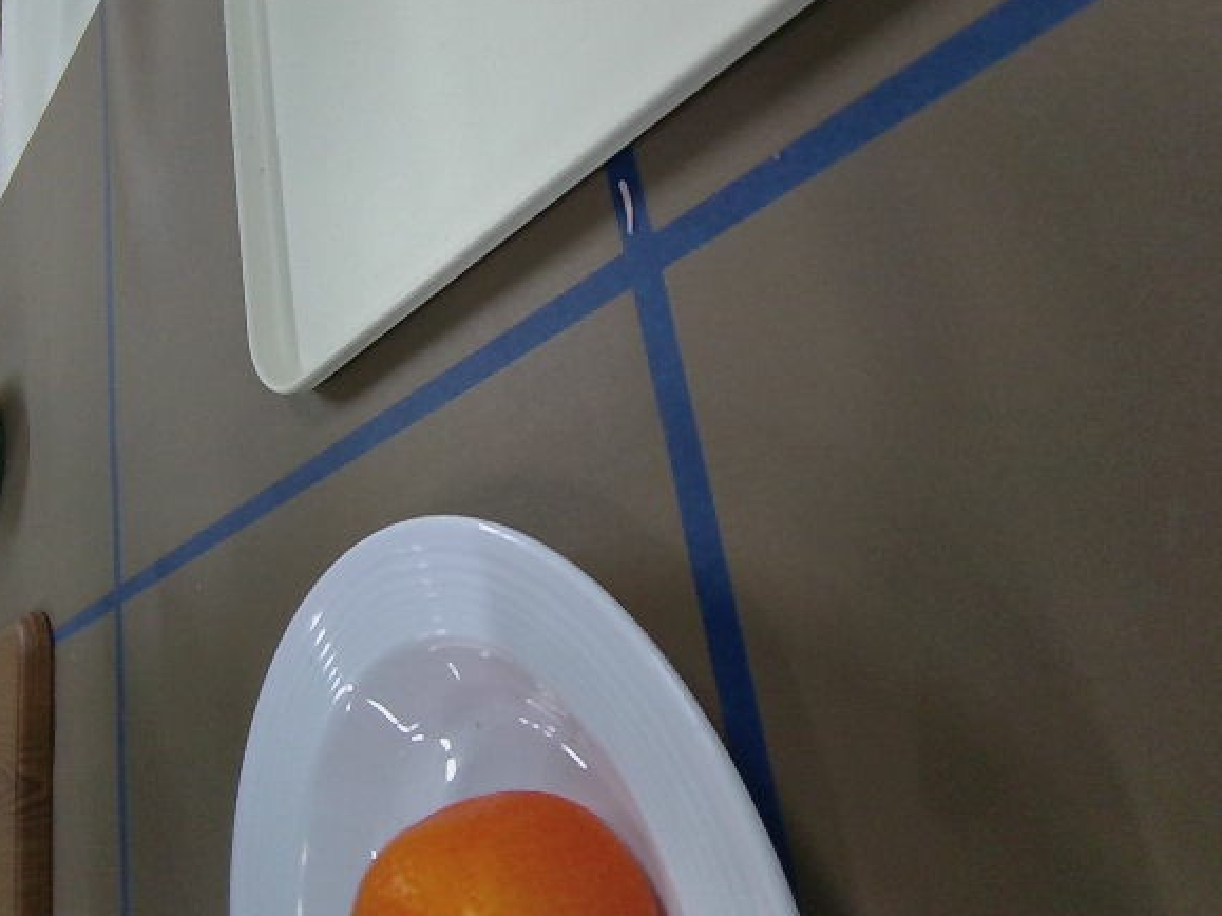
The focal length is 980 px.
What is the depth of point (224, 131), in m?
0.460
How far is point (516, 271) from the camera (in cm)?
28.3
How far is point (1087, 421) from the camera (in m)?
0.162
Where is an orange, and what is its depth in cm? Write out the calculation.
Location: (501, 853)
Edge pixels: (380, 853), (629, 853)
Span in the image = 629 − 380 = 249 px
True span ≈ 5.5 cm
Distance = focal length × true span ÷ span in the image = 980 × 5.5 ÷ 249 = 21.6 cm
